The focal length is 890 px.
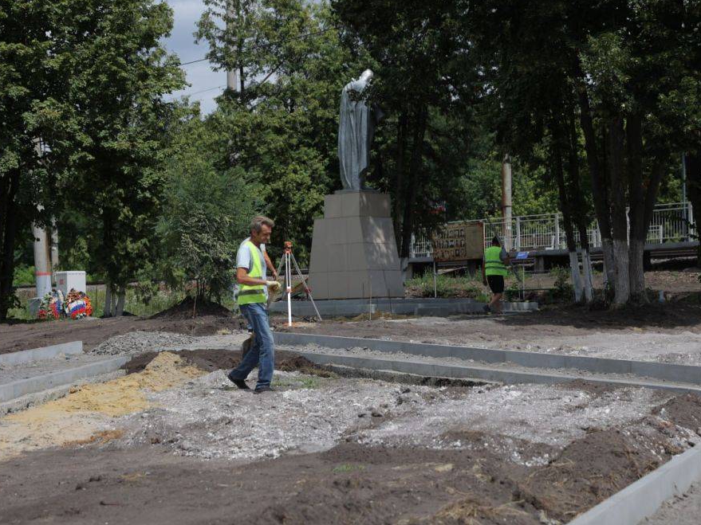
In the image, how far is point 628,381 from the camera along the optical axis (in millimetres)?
9478

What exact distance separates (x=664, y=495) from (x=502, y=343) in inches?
310

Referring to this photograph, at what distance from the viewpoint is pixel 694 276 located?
99.5ft

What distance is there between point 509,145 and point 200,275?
8414mm

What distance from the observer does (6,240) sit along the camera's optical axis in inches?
1051

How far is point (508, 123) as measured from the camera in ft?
72.8

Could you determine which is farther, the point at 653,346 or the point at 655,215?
the point at 655,215

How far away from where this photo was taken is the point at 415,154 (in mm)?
28926

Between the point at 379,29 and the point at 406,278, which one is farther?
the point at 406,278

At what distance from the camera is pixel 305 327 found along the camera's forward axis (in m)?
17.2

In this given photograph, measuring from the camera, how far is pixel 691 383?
9788 millimetres

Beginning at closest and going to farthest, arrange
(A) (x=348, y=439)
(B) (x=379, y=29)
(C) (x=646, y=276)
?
(A) (x=348, y=439), (B) (x=379, y=29), (C) (x=646, y=276)

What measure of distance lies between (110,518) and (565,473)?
8.72 feet

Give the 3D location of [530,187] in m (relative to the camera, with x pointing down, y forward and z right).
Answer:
(-4.64, 55.05, 11.16)

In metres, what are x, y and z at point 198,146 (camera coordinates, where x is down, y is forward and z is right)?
(-4.90, 37.83, -6.42)

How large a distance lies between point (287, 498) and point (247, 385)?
231 inches

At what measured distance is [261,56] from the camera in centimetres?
4008

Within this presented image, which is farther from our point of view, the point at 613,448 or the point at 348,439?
the point at 348,439

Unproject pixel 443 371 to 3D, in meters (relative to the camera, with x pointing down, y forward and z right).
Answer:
(1.34, 10.92, 1.13)

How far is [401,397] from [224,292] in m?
13.2

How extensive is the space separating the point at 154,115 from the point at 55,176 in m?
3.61

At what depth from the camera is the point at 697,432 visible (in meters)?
6.95

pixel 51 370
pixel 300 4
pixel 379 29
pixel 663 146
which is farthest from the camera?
pixel 300 4
